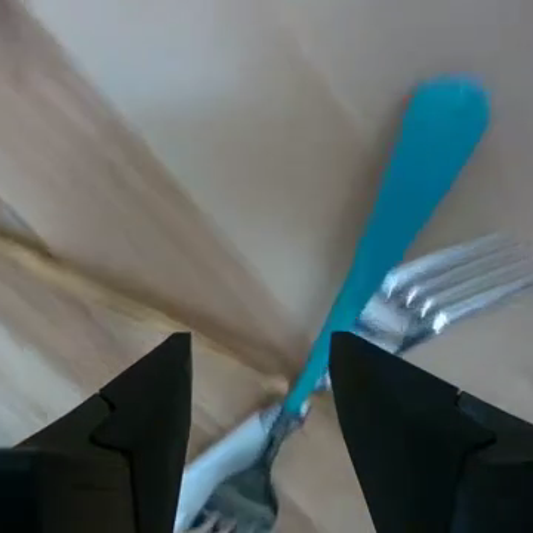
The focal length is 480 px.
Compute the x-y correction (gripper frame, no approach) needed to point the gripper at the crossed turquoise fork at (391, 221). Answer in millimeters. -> 34 to the right; 26 up
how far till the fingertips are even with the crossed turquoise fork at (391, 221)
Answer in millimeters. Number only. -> 23
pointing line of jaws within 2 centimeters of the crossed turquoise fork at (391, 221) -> no
